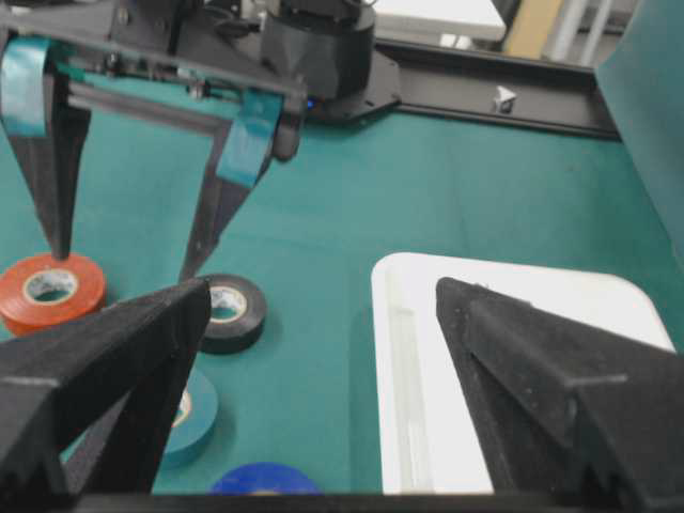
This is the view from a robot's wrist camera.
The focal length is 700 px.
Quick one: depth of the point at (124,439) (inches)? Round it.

Its depth is about 5 inches.

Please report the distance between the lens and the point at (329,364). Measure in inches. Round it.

Approximately 19 inches.

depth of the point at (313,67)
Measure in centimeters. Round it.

Close to 72 centimeters.

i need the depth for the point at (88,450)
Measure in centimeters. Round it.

About 12 centimeters from the camera.

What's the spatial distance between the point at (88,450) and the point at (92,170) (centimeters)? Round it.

About 55 centimeters.

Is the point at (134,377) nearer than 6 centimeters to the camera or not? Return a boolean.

False

